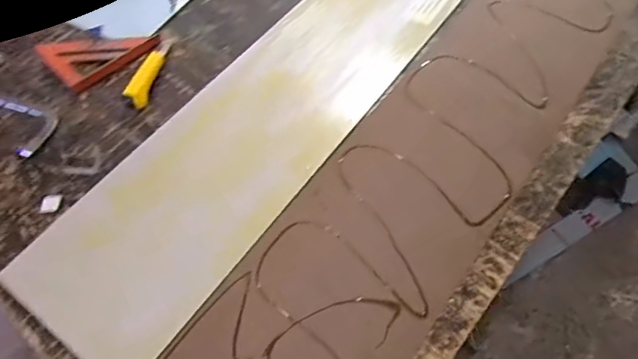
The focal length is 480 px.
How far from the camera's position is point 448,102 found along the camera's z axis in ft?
2.434

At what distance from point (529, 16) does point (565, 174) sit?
1.034ft

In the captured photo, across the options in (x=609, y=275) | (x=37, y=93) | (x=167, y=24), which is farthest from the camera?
(x=609, y=275)

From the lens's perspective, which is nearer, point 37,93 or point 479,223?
point 479,223

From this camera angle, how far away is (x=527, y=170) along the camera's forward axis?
2.252 feet

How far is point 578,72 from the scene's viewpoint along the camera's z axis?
0.770 meters

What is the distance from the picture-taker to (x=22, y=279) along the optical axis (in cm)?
62.5

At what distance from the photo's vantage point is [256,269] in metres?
0.616

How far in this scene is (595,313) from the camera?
1428 mm

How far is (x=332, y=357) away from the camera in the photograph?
561 millimetres

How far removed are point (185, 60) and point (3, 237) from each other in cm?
40.3

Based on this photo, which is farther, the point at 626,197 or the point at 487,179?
the point at 626,197

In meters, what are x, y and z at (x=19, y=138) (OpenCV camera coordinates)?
(-0.485, -0.067, 0.774)

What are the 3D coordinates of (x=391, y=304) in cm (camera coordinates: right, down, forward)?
(8.8, 15.0, 57.6)

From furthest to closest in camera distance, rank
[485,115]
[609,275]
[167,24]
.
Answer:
[609,275] > [167,24] > [485,115]

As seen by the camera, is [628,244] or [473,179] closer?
[473,179]

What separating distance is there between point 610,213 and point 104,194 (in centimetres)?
153.2

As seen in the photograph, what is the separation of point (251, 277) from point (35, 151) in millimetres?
425

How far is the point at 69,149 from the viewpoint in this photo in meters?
0.755

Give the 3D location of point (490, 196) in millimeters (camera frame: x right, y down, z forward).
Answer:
(237, 23, 660)

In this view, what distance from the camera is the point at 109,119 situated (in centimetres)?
78.7

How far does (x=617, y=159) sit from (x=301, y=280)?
4.809 ft

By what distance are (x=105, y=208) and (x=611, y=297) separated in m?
1.442
